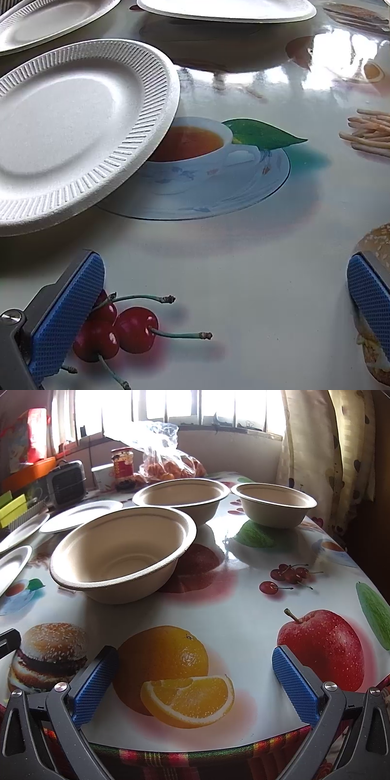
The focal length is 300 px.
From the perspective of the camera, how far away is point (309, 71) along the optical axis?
0.632 feet

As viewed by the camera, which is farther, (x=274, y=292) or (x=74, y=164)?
(x=74, y=164)

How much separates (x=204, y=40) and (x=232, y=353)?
0.737 ft

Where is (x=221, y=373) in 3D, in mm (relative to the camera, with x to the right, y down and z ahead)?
(8, 65, 94)

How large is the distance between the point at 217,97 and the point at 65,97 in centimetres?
10.7

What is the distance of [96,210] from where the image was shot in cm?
13.9

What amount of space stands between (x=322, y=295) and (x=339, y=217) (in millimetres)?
39

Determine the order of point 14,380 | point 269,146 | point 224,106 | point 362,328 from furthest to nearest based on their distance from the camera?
point 224,106, point 269,146, point 362,328, point 14,380

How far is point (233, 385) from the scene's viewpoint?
0.09 meters

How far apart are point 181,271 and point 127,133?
0.08 meters

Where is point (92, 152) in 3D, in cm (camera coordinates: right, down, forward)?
(-5.7, -2.2, 15.7)

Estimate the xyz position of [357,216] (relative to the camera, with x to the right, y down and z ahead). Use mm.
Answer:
(76, 11, 125)

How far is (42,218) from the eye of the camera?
122mm

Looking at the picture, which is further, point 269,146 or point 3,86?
point 3,86

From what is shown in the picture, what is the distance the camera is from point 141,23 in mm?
255

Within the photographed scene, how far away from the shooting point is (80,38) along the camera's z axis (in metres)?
0.25

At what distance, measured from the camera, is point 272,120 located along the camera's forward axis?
16.5 centimetres

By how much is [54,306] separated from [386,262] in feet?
0.43

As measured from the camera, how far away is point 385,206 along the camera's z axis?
12.6 cm

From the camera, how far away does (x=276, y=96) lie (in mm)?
177

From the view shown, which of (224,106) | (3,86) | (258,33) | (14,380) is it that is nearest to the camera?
(14,380)

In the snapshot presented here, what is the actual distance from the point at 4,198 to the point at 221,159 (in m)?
0.12

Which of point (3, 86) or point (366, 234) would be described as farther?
point (3, 86)
